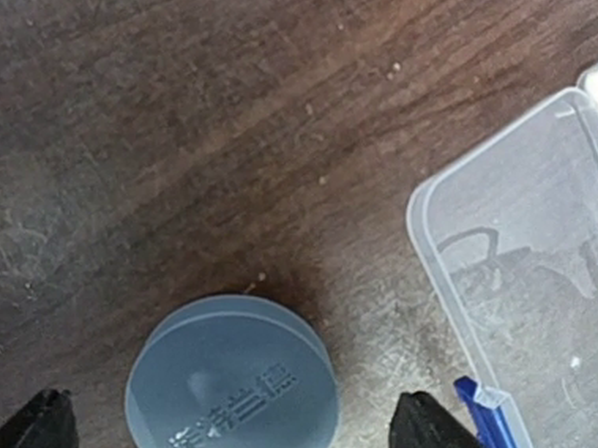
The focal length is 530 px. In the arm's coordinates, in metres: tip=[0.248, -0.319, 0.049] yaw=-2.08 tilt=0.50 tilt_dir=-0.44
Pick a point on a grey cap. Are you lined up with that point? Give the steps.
Grey cap: pixel (234, 385)
Spot straight below the gripper: (238, 386)
Error right in the picture ≈ -0.001 m
Error up in the picture ≈ 0.000 m
Picture right, in the arm's axes = (cos(yaw), sin(yaw)) = (cos(-2.08), sin(-2.08)) = (-0.487, -0.873)
Picture up, in the arm's axes = (-sin(yaw), cos(yaw)) = (0.873, -0.487)
Move = error right × picture right + error up × picture up = -0.001 × (-0.487, -0.873) + 0.000 × (0.873, -0.487) = (0.000, 0.001) m
Goal = tip + move = (0.248, -0.319) + (0.000, 0.001) = (0.248, -0.318) m
Distance to move = √(0.000² + 0.001²) = 0.001 m
Lined up (within 0.02 m)? 0.001 < 0.02, so yes
